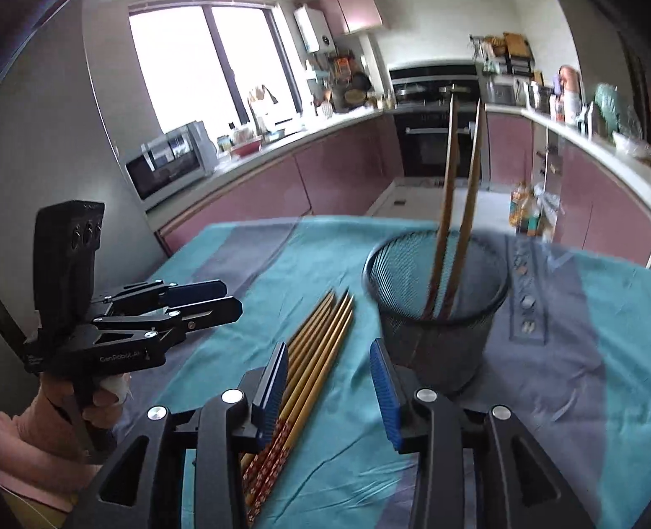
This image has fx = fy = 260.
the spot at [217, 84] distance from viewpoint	1337mm.
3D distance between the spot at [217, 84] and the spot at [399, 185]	1810mm.
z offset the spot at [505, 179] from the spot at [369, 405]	1561mm.
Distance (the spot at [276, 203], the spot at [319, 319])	895mm.
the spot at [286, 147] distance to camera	1068mm.
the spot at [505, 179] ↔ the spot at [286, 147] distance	1836mm.
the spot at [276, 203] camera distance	1062mm.
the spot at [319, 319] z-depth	249mm.
